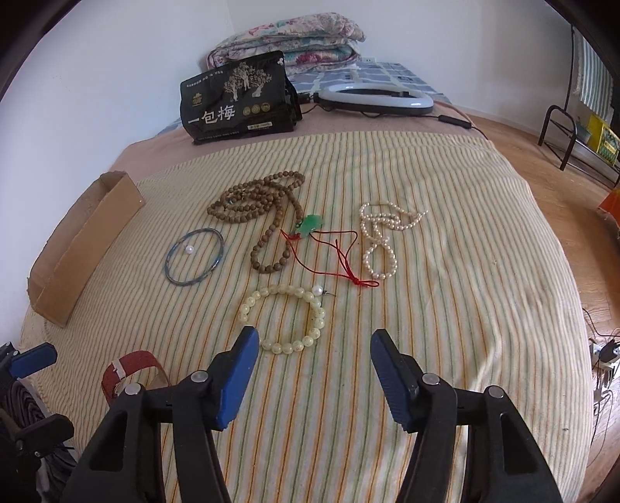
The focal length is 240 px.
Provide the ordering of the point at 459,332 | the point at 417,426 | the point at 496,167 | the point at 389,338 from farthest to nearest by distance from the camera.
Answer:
the point at 496,167 → the point at 459,332 → the point at 389,338 → the point at 417,426

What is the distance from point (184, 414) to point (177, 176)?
39.6cm

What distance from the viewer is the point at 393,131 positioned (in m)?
0.323

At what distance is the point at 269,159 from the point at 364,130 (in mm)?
164

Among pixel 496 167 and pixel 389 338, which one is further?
pixel 496 167

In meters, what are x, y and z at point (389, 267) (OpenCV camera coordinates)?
(0.061, -0.001, 0.181)

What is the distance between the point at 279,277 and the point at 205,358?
0.088m

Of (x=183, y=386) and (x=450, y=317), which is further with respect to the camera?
(x=450, y=317)

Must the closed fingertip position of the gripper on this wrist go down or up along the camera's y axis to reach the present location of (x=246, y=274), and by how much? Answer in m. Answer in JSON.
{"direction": "up", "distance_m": 0.031}

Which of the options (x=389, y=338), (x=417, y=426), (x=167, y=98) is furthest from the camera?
(x=167, y=98)

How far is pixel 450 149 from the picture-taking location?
0.880 ft

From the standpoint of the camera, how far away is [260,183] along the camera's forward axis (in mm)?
260

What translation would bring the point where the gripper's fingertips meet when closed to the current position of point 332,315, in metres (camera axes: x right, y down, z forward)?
(0.014, -0.003, 0.039)

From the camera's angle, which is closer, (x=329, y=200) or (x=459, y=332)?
(x=459, y=332)

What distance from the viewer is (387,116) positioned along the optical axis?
1.187 feet

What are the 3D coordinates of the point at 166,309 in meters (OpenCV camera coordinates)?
(-0.135, 0.038, 0.189)

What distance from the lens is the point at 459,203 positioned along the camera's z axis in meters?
0.211

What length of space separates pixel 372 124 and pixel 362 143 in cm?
9.5

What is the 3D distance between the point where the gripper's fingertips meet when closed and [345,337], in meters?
0.037

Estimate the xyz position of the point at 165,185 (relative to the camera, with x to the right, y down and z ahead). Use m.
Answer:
(-0.247, -0.141, 0.329)

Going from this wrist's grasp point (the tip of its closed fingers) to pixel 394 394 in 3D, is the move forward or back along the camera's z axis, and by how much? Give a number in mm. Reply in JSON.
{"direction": "back", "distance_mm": 53}

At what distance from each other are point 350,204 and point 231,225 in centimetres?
12.4

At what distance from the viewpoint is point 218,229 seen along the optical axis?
9.30 inches

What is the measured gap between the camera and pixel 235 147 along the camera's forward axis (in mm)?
339

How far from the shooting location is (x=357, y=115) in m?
0.376

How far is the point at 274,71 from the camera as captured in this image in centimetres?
29.3

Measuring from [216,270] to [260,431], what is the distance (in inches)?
5.60
